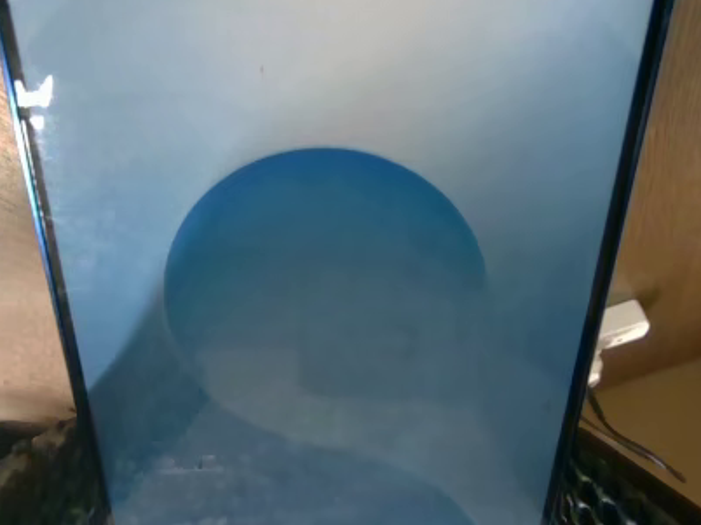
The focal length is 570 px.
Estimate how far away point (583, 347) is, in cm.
8.3
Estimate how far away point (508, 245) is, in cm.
7.8
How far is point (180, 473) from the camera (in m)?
0.091
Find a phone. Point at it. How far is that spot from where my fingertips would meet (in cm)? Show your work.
Where the fingertips would meet: pixel (334, 454), depth ~ 9.5 cm
Phone: pixel (328, 115), depth ~ 7.2 cm
Forward = object depth - fingertip depth = 7.2 - 9.5 = -2.3 cm
Right of the fingertips ~ 0.0 cm
Down from the fingertips ~ -5.1 cm
Total distance = sqrt(forward**2 + right**2 + down**2) = sqrt((-2.3)**2 + 0.0**2 + (-5.1)**2) = 5.6 cm
